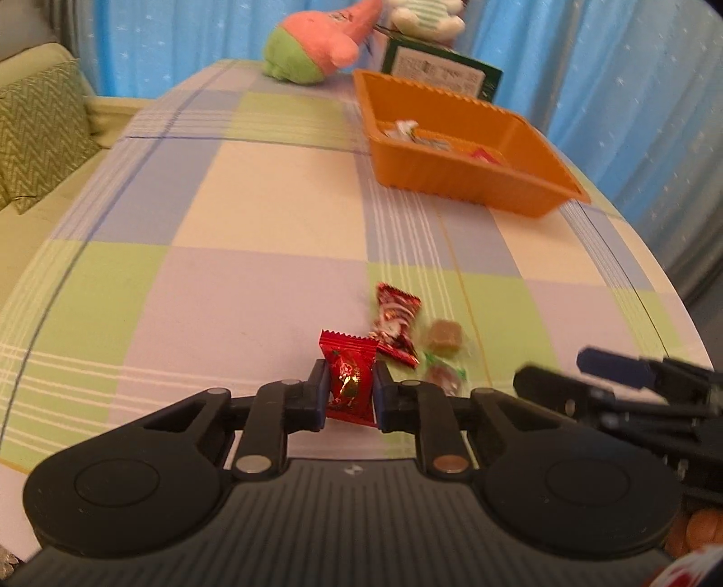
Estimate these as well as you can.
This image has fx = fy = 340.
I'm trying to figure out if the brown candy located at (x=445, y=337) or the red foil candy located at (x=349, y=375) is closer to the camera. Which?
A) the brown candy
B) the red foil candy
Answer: B
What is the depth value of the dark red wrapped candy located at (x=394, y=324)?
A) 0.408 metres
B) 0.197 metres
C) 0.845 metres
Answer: B
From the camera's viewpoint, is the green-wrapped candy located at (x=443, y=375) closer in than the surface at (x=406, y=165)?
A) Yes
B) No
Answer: A
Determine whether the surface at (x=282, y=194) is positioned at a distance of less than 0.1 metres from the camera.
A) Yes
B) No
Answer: B
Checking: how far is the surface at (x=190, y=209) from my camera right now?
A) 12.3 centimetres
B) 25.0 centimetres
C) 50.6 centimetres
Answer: B
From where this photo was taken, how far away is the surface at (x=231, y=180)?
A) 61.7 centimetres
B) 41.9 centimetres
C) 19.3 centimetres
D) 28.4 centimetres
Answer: D
